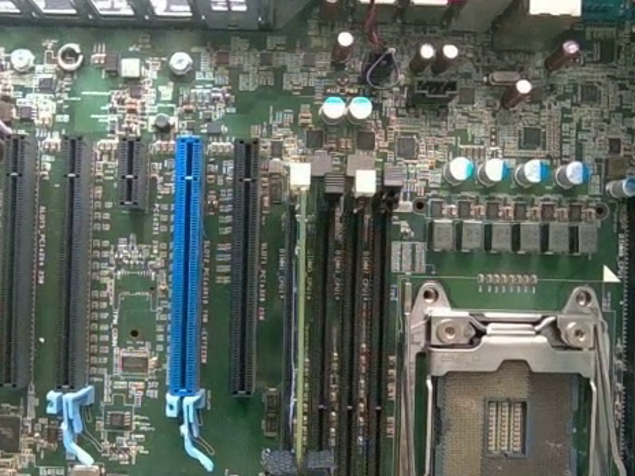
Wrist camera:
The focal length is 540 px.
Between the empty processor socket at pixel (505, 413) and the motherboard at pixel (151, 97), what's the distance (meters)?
0.174m

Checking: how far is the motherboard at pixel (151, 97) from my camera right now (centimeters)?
19.7cm

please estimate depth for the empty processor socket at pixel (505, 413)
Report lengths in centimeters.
19.8cm

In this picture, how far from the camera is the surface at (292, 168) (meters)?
0.182m

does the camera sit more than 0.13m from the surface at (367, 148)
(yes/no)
Yes

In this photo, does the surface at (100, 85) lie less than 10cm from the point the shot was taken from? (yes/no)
No

